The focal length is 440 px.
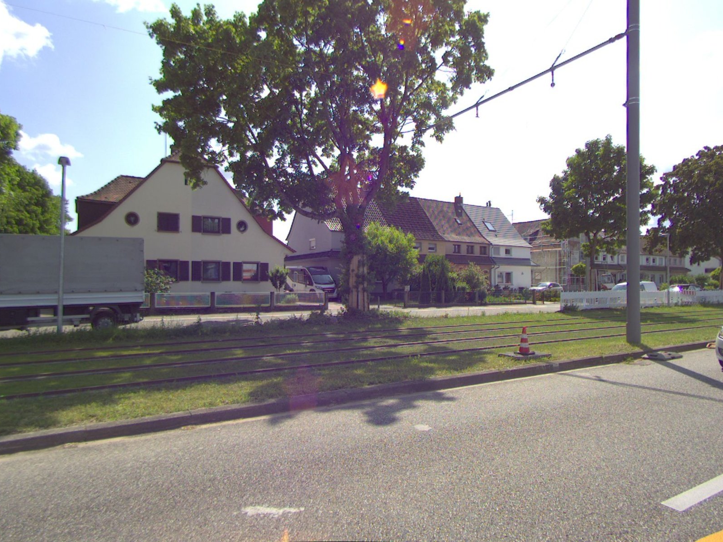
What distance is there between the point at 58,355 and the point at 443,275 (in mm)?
25242

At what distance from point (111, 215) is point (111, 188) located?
3.45m

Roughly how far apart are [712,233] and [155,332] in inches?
1545

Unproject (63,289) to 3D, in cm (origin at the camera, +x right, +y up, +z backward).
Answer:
(-841, -49, -1222)

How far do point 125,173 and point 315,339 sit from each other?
24295mm

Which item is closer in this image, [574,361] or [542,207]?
[574,361]

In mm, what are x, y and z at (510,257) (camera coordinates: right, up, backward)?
(16237, 1444, -49332)

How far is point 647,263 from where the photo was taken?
65637mm

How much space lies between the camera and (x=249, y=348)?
1005cm

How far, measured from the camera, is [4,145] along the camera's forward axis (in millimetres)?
12044

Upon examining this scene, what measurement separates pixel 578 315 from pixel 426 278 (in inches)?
457

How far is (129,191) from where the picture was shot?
25.5m

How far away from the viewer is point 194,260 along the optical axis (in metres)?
27.4

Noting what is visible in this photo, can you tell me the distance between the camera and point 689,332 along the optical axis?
12.8 metres

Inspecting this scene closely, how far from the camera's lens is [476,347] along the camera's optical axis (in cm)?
1004

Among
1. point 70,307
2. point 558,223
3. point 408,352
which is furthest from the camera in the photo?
point 558,223

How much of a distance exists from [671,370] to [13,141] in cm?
1664

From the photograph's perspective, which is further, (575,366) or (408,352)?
(408,352)

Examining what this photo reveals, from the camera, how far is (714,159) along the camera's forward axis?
33880 millimetres

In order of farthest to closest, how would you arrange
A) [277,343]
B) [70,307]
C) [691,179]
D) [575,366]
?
[691,179] → [70,307] → [277,343] → [575,366]

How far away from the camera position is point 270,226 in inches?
1271

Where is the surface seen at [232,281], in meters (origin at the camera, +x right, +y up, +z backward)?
(-8.45, -0.65, -28.77)

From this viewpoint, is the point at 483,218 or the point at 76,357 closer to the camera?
the point at 76,357
